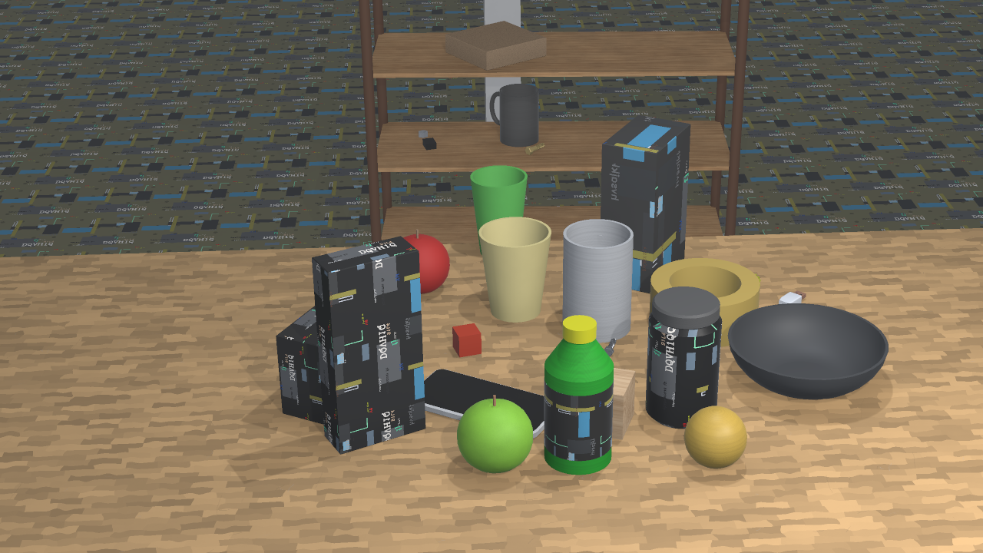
Distance of the bottle at (578,401) from the lens in m?
Estimated at 1.37 m.
Determine whether the USB stick at (792,297) is positioned at a distance of less than 2 m from the camera.
yes
What depth does the camera see the surface at (498,386) at in m?
The camera is 1.53 m from the surface at (498,386).
How much farther from the viewer is the cube at (467,340) than the ball at (715,437) in m?
The cube at (467,340) sits 0.22 m further back.
